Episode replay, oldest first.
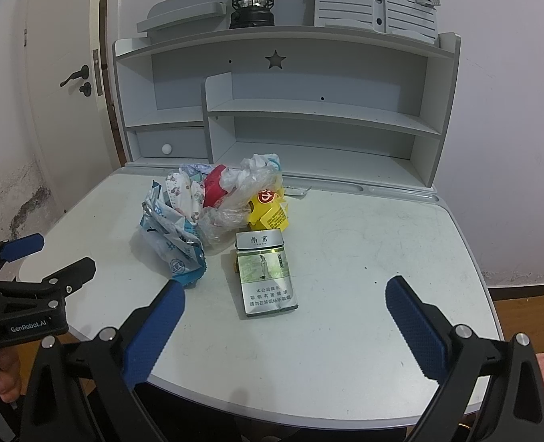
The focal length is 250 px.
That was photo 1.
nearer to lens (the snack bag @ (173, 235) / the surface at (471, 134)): The snack bag @ (173, 235)
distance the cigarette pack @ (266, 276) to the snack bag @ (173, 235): 12 centimetres
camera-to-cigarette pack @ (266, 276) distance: 27 centimetres
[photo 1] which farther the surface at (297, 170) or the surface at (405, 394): The surface at (297, 170)
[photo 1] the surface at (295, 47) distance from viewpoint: 45 centimetres
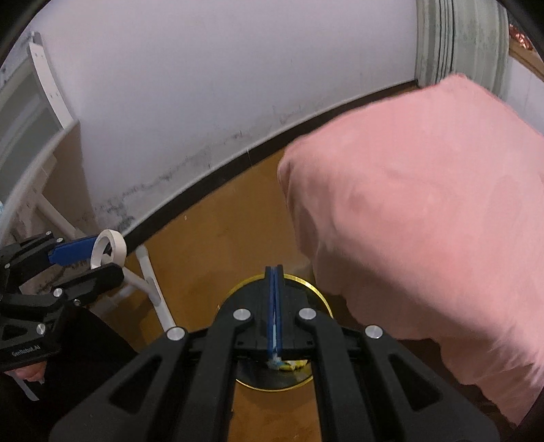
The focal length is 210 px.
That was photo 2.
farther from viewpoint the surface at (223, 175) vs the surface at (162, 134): The surface at (223, 175)
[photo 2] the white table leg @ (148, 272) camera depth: 73 centimetres
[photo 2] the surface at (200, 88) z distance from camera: 65 centimetres
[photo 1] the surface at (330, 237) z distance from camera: 34 centimetres
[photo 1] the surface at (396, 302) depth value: 9 centimetres
